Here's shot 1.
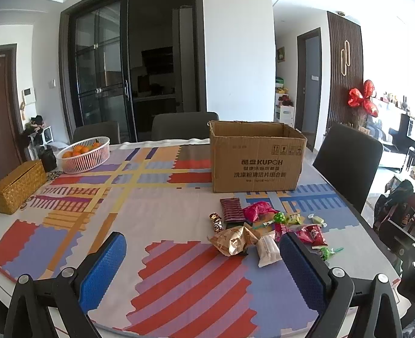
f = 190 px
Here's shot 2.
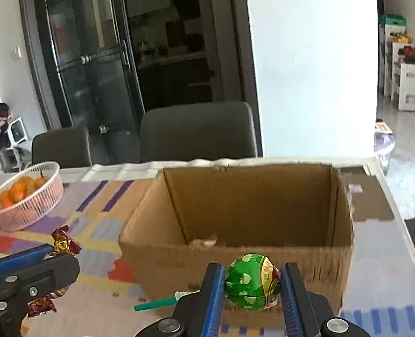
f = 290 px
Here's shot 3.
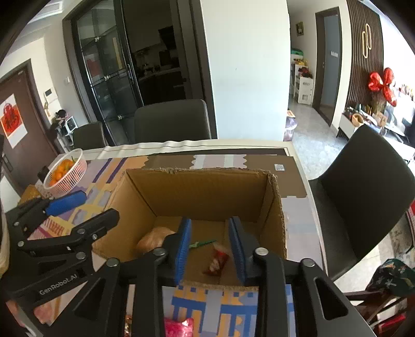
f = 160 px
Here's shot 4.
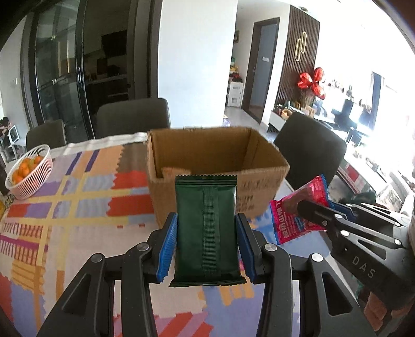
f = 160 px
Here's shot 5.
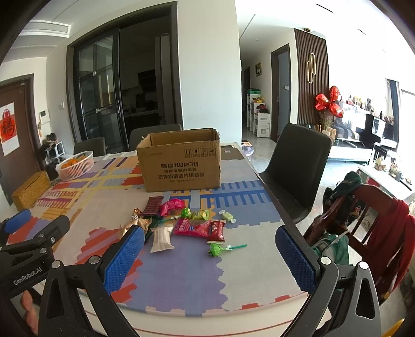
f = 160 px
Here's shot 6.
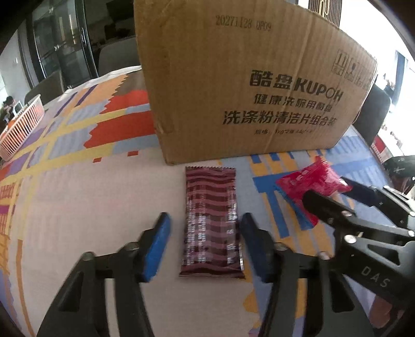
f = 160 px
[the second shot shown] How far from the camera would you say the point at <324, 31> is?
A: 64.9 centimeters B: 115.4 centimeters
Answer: B
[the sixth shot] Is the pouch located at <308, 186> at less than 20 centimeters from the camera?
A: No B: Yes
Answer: B
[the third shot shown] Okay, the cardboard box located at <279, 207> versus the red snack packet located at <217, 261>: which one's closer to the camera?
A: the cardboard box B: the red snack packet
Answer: A
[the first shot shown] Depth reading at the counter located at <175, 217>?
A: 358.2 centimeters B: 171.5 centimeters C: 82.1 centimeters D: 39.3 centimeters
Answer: D
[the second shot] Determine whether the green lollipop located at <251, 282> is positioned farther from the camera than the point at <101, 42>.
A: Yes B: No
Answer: B
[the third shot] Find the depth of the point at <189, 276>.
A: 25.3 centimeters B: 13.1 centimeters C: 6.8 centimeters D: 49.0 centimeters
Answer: A
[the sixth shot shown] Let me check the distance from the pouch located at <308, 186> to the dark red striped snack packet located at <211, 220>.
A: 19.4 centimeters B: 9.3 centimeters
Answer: B
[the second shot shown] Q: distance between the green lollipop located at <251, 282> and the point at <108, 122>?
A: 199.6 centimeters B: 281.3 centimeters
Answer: A
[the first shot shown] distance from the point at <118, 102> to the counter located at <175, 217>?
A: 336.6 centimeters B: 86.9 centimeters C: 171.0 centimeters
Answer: C
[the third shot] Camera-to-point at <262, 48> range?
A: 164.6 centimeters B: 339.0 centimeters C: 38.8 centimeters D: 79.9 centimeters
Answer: D
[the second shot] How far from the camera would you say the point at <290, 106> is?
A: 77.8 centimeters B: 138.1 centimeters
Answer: B
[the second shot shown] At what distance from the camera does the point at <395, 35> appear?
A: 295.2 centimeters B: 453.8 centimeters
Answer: A
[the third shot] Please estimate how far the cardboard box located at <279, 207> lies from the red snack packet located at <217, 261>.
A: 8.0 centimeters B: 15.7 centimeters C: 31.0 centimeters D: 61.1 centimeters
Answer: B
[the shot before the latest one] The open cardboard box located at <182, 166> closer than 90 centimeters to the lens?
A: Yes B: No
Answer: A
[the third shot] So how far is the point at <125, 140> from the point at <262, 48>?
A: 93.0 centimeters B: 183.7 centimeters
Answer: B
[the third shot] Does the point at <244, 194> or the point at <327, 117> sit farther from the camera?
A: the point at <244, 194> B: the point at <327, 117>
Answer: B
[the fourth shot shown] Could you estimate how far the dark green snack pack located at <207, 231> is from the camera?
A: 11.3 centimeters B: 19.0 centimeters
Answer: A
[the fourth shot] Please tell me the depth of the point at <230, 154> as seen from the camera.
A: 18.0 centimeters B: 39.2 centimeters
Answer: B
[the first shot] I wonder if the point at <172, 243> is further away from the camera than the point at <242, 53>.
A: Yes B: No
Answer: B
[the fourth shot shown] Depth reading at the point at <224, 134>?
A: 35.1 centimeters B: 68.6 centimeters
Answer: A
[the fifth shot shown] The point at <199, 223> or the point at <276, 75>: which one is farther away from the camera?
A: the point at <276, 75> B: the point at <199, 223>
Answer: A
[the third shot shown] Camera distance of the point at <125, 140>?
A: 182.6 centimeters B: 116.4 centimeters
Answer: A
